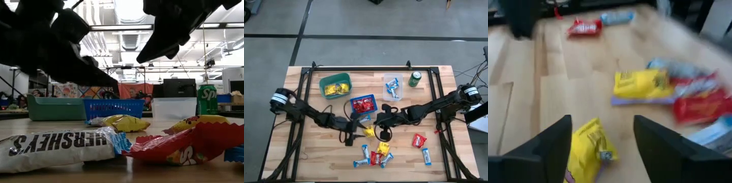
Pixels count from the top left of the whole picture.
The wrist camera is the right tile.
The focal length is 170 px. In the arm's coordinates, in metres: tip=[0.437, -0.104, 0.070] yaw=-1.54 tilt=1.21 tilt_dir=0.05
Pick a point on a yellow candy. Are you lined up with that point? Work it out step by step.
Yellow candy: at (588, 149)
Spot straight below the gripper: (603, 171)
Gap right in the image ≈ -0.014 m
Gap up in the image ≈ 0.009 m
Image right, in the arm's axes = (cos(yaw), sin(yaw)) = (cos(-1.54), sin(-1.54)) = (0.031, -1.000)
Image up, in the arm's axes = (-sin(yaw), cos(yaw)) = (1.000, 0.031)
Move = gap right × image right + gap up × image up = -0.014 × (0.031, -1.000) + 0.009 × (1.000, 0.031) = (0.009, 0.014) m
Target = tip + move = (0.437, -0.104) + (0.009, 0.014) = (0.446, -0.090) m
Distance to move = √(0.009² + 0.014²) = 0.017 m
Lined up (within 0.02 m)? 0.017 < 0.02, so yes
